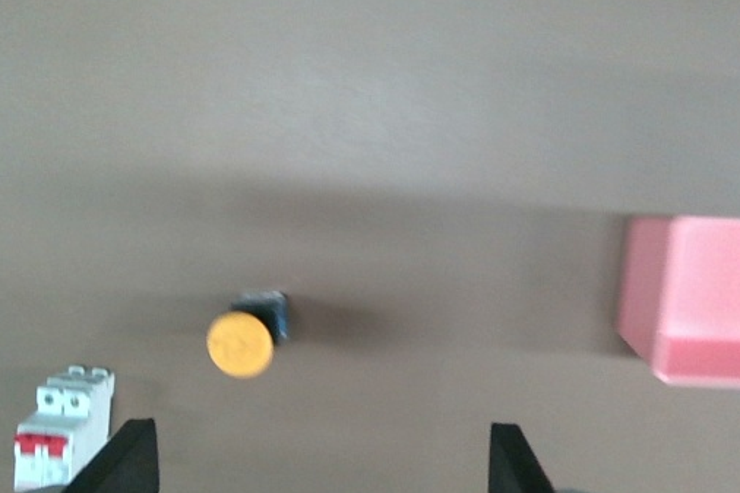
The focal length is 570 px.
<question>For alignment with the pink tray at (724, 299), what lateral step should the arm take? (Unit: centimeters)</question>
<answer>right: 29 centimeters</answer>
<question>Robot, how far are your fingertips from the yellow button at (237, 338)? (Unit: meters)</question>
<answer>0.19 meters</answer>
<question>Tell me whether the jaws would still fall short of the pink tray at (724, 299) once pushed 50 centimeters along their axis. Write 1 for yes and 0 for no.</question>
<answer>0</answer>
